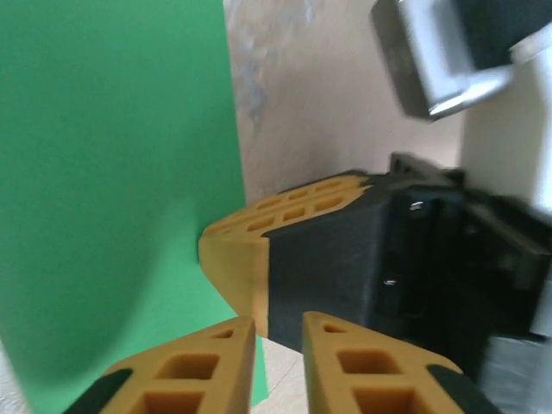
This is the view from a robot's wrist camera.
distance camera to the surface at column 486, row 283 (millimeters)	86
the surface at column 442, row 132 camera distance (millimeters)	215
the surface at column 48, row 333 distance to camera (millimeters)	108
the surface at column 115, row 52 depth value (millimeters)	100
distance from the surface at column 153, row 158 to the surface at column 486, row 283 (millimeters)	107
